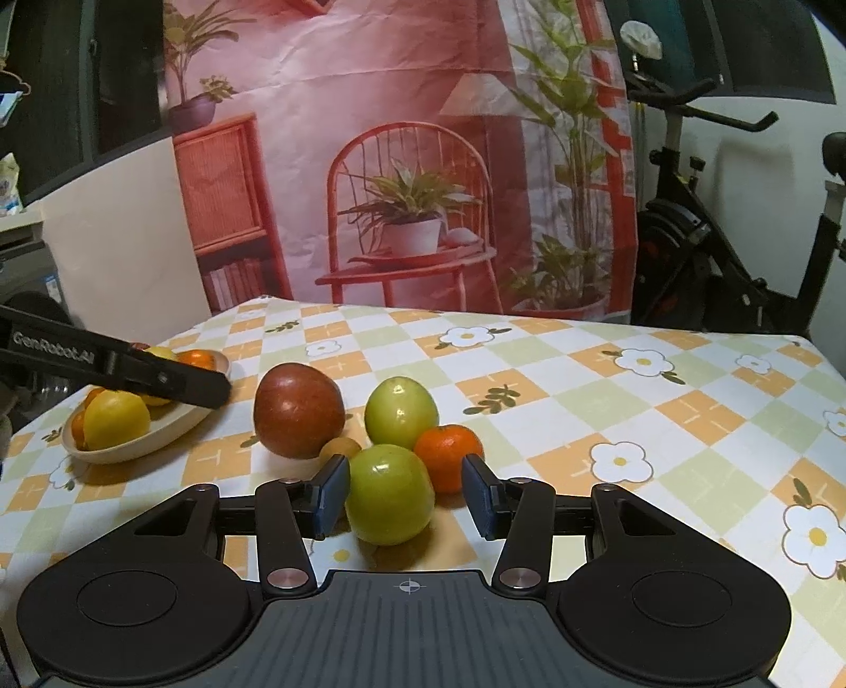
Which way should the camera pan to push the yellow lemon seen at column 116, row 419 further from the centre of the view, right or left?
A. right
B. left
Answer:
A
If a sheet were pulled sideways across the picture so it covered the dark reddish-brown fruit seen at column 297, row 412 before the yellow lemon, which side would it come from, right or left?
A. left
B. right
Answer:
B
